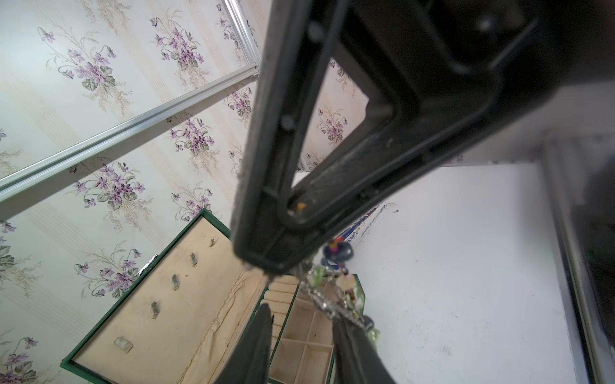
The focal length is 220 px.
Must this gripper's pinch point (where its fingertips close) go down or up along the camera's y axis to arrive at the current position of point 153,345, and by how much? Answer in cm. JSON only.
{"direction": "down", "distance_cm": 14.5}

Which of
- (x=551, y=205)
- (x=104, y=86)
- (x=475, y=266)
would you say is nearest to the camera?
(x=475, y=266)

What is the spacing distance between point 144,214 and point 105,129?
8.11 inches

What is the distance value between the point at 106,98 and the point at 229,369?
0.669 metres

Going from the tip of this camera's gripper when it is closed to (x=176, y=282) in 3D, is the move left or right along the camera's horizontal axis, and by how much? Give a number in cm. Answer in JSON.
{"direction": "left", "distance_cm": 19.4}

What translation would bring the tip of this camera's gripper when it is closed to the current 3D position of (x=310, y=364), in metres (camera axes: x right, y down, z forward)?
(0.009, 0.160, 0.181)

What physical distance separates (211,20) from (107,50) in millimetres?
310

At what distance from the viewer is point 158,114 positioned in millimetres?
561

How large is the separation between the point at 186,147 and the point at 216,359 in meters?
0.520

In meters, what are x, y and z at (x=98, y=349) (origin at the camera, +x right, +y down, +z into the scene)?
(-0.243, 0.178, 0.255)

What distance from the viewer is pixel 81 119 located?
1.552 ft

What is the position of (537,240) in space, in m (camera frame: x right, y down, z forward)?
(0.362, 0.074, 0.334)

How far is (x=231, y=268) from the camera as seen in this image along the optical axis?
39.6 cm

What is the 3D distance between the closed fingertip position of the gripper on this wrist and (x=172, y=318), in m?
0.314

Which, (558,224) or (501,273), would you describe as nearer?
(501,273)

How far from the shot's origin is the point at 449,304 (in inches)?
12.31

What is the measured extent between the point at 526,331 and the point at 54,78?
886 millimetres

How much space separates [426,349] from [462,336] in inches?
1.90

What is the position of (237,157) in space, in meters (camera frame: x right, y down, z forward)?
(-0.233, -0.103, 0.756)

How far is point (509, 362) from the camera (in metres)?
0.247

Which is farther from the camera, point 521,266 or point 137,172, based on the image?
point 137,172

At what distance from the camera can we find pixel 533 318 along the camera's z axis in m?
0.268

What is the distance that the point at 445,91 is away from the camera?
5.2 cm

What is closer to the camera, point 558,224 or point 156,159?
point 558,224

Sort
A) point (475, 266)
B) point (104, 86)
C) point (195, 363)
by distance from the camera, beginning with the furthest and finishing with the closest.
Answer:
1. point (104, 86)
2. point (475, 266)
3. point (195, 363)

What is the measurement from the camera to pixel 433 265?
1.200 feet

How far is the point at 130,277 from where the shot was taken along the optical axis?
538mm
